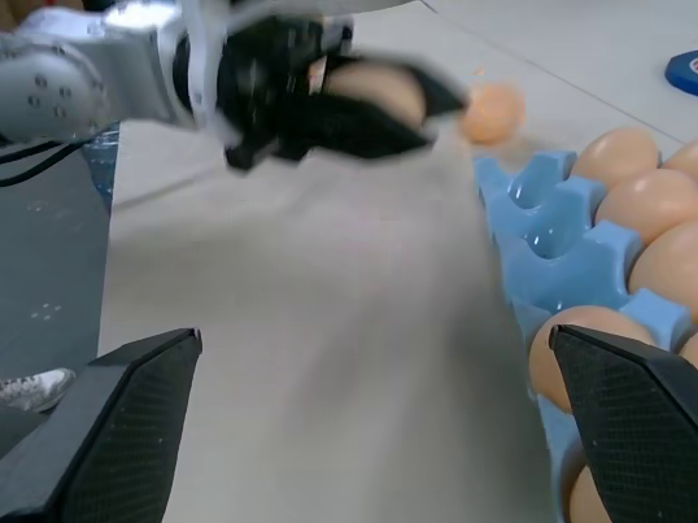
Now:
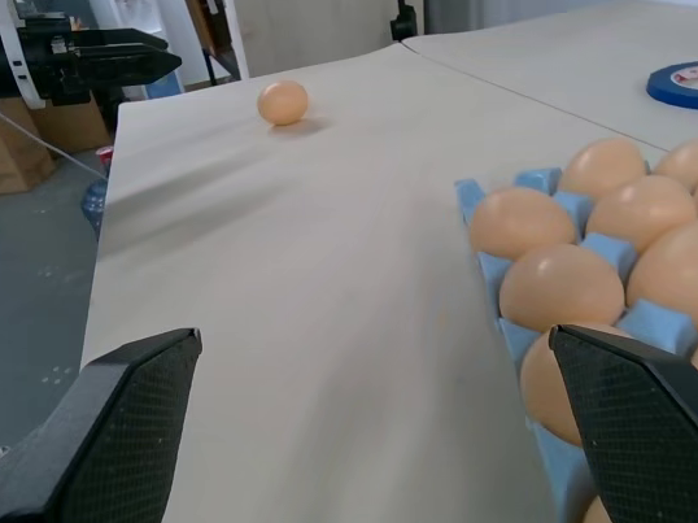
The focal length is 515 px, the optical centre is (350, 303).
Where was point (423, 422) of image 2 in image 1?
[431, 386]
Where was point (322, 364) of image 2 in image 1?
[337, 325]
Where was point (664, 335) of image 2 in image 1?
[662, 323]
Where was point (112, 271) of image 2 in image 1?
[128, 219]
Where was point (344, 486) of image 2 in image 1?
[356, 439]
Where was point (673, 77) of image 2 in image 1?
[693, 63]
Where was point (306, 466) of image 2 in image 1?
[321, 419]
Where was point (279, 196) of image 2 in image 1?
hidden
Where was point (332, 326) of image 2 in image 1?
[347, 289]
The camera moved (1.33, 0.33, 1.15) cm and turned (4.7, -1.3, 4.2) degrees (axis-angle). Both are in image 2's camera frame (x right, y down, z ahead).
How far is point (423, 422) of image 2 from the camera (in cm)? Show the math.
Match in image 1: (431, 386)
Lens distortion: small
Without the rotation = (431, 386) rotated by (-4.7, 1.3, -4.2) degrees = (452, 424)
Shift in x = 452 - 423 = 29 px
Pixels from centre = 452 - 350 = 102 px
Depth = (focal length * move right - pixels from centre * move ahead) / shift = (515 * 1.33 - 102 * 1.15) / 29 = (684.95 - 117.3) / 29 = 567.65 / 29 = 19.6 cm
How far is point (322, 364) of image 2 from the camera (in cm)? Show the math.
Match in image 1: (337, 325)
Lens distortion: small
Without the rotation = (337, 325) rotated by (-4.7, 1.3, -4.2) degrees = (352, 368)
Shift in x = 352 - 322 = 30 px
Pixels from centre = 352 - 350 = 2 px
Depth = (focal length * move right - pixels from centre * move ahead) / shift = (515 * 1.33 - 2 * 1.15) / 30 = (684.95 - 2.3) / 30 = 682.65 / 30 = 22.8 cm
